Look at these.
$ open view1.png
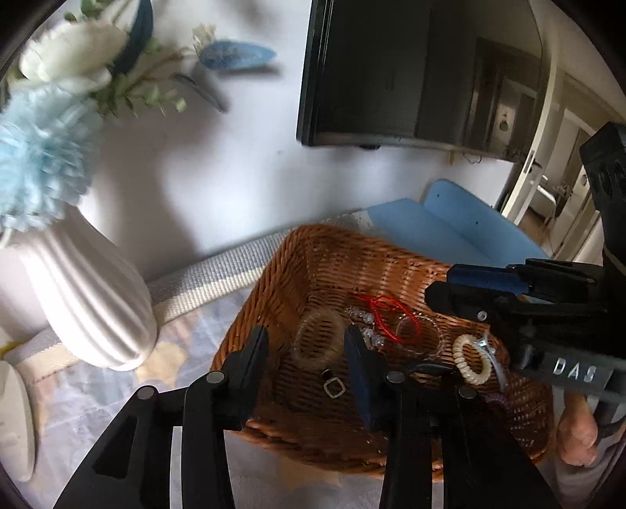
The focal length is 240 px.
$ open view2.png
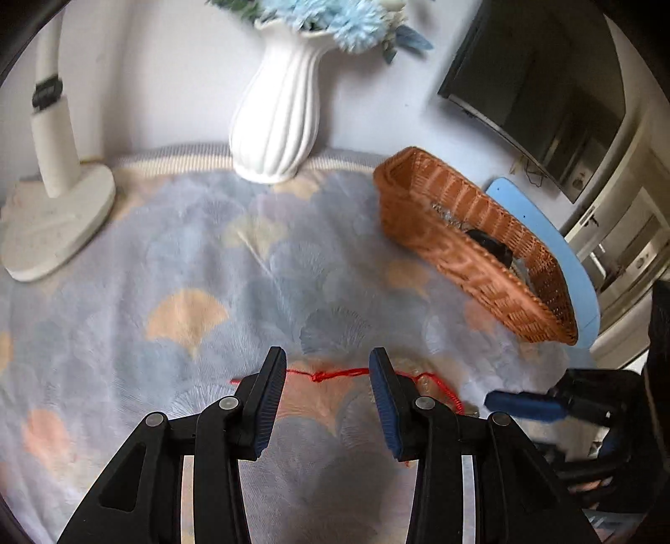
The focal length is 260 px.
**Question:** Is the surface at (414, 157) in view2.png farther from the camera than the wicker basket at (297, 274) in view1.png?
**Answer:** Yes

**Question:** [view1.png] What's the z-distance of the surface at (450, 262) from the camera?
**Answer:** Approx. 33 cm

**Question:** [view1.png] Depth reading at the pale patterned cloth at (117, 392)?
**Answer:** Approx. 14 cm

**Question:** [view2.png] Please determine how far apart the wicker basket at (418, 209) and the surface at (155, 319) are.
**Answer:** Approx. 21 cm

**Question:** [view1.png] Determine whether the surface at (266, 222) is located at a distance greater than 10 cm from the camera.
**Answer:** Yes

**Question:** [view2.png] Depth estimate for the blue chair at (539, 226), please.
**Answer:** Approx. 42 cm

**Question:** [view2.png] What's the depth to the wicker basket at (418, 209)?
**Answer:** Approx. 20 cm

